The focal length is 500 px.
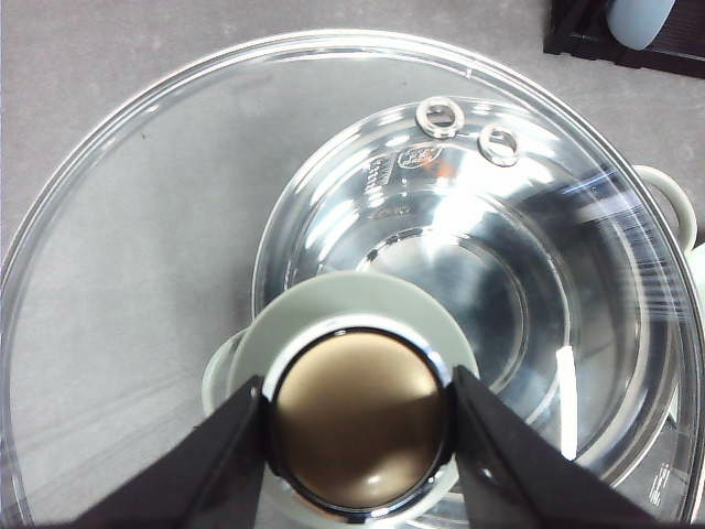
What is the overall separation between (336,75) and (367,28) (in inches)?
2.37

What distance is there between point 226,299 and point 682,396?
1.059 ft

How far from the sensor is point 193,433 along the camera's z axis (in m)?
0.080

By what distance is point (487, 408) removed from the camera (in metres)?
0.087

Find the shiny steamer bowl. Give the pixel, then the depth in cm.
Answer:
[464,287], 38.1 cm

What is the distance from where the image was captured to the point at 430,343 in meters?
0.106

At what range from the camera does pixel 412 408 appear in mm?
91

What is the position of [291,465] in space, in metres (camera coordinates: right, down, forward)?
(-0.012, 0.033, 0.081)

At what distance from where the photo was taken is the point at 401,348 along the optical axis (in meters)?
0.093

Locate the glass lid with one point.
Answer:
(132, 222)

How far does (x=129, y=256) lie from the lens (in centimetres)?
41.0

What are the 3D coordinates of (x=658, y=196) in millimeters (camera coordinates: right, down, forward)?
(224, -51, 386)

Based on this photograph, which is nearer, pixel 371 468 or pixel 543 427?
pixel 371 468

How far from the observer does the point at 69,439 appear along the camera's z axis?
1.233 ft

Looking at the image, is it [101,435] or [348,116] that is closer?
[101,435]

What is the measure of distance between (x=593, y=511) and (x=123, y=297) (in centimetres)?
40.8

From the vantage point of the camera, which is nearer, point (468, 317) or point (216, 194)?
point (468, 317)

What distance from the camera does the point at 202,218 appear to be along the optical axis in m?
0.421

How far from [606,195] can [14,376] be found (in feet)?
1.390
